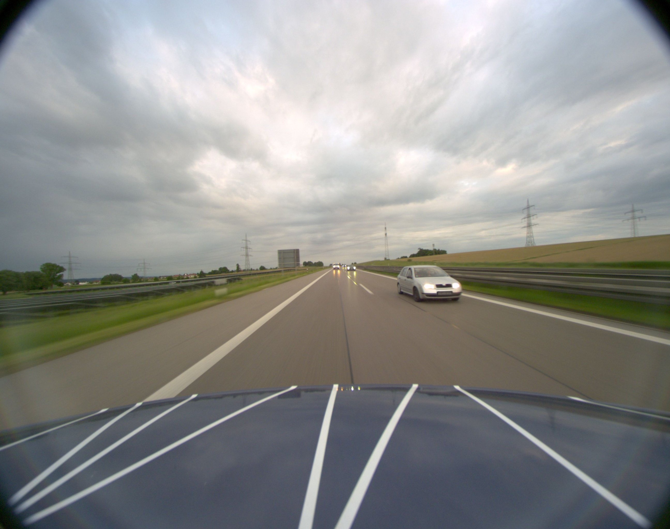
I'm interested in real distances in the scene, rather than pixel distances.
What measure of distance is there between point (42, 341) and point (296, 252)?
37720mm

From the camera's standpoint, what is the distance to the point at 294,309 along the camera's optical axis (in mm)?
9159

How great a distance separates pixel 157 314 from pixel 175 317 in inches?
82.4

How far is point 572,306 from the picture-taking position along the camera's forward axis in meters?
7.67

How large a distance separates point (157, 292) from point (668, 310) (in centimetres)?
8275

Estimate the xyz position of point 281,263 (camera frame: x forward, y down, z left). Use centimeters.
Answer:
(4331, -73, 1009)

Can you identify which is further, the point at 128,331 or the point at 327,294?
the point at 327,294

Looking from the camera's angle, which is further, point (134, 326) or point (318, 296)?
point (318, 296)

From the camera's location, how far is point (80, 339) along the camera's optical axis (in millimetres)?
6486

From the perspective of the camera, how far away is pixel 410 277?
12.3 meters

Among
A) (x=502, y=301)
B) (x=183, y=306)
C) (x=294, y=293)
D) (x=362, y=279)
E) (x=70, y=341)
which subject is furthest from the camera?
(x=362, y=279)

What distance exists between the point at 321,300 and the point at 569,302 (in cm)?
923

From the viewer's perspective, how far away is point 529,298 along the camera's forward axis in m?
8.59

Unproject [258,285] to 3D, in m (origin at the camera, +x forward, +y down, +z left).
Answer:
(21.78, 1.65, 7.18)

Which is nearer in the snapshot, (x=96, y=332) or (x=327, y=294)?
(x=96, y=332)

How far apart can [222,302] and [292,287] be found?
7.12 metres

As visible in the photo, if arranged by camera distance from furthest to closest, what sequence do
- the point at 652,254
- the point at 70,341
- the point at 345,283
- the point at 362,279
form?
the point at 652,254, the point at 362,279, the point at 345,283, the point at 70,341

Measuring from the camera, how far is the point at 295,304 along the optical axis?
33.1ft

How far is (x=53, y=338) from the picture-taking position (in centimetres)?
590

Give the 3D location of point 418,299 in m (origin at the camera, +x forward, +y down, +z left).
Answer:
(10.64, 1.46, -3.72)

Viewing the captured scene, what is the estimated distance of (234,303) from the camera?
10978 mm

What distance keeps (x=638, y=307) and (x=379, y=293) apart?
9.03 meters

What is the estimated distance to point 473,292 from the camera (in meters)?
12.0
